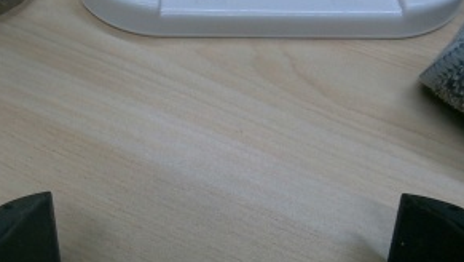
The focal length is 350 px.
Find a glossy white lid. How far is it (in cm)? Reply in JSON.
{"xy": [212, 13], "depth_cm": 13.2}
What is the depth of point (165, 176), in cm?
11.1
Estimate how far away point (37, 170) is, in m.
0.112
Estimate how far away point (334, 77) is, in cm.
13.0
